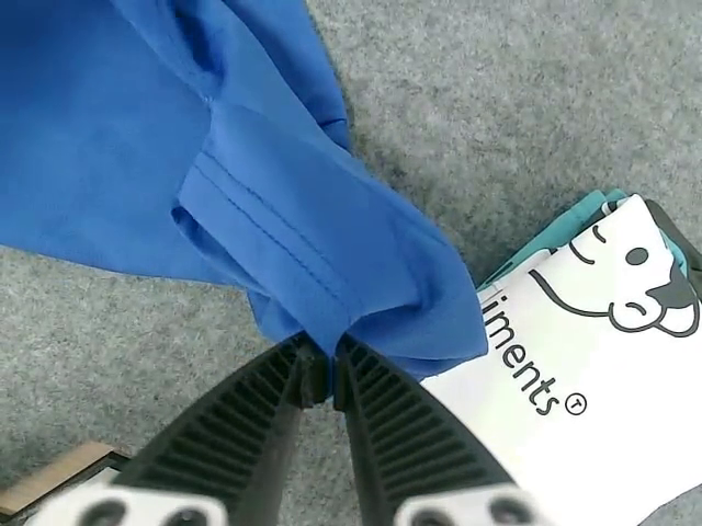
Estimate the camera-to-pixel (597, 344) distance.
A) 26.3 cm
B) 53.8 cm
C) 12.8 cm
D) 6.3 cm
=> A)
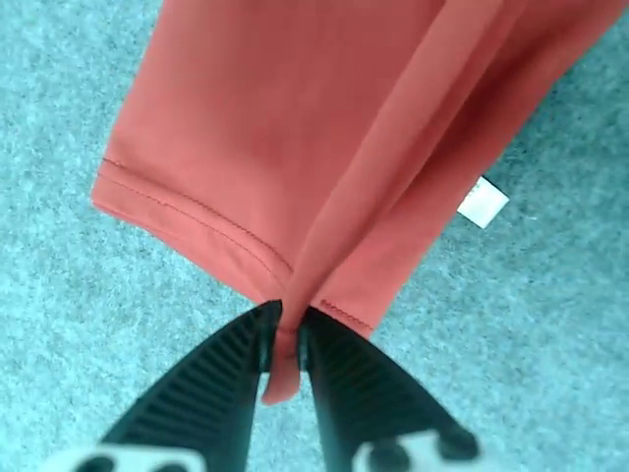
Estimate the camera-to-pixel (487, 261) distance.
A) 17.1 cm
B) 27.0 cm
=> A)
